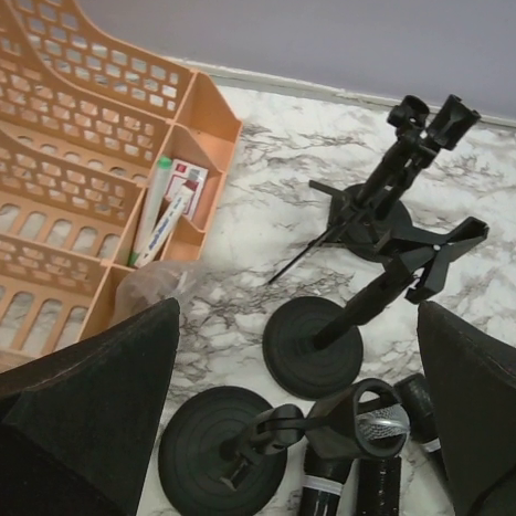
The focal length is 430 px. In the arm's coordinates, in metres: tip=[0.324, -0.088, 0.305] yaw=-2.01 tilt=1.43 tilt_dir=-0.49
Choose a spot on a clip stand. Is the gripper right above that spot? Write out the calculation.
Clip stand: pixel (312, 341)
Spot straight below the gripper: (194, 433)
Error right in the picture ≈ 0.104 m
Error up in the picture ≈ 0.093 m
Picture right, in the arm's axes = (cos(yaw), sin(yaw)) = (cos(-2.01), sin(-2.01)) = (-0.425, -0.905)
Picture up, in the arm's axes = (-sin(yaw), cos(yaw)) = (0.905, -0.425)
Move = error right * picture right + error up * picture up = 0.104 * (-0.425, -0.905) + 0.093 * (0.905, -0.425) = (0.040, -0.134) m
New position = tip + move = (0.324, -0.088) + (0.040, -0.134) = (0.364, -0.222) m
Length of the move = sqrt(0.040^2 + (-0.134)^2) = 0.140 m
Lined up (within 0.02 m)? 0.140 >= 0.02, so no
